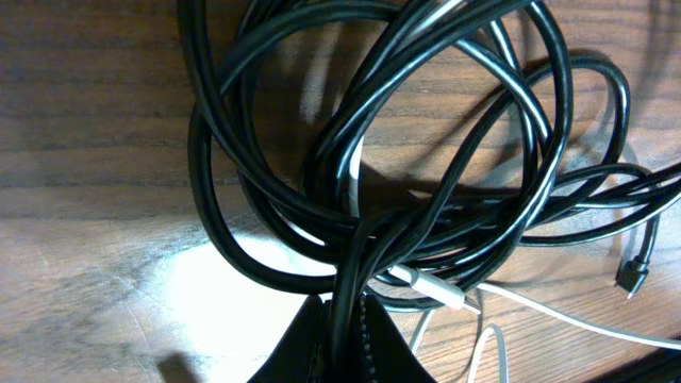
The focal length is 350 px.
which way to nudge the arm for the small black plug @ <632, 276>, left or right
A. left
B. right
B
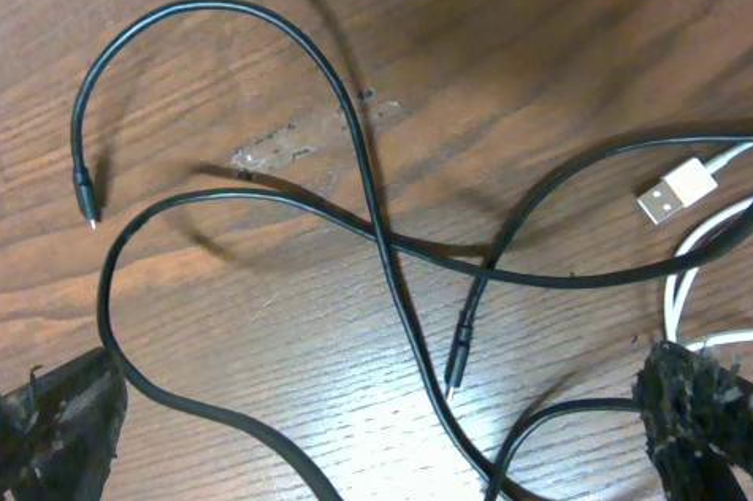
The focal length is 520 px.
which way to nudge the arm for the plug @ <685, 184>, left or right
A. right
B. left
A
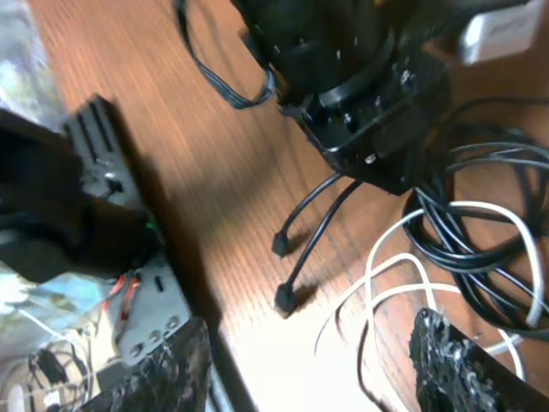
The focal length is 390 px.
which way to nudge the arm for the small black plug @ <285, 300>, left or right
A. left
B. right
A
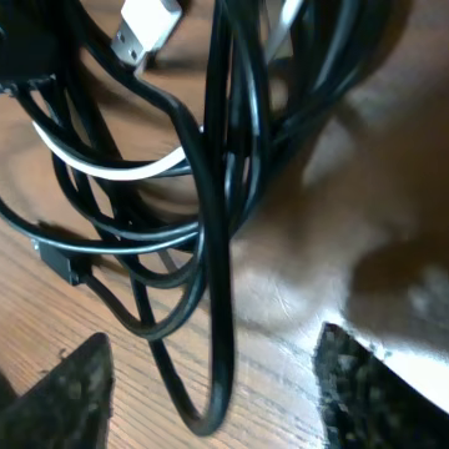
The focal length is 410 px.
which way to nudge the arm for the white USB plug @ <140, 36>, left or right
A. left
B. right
A
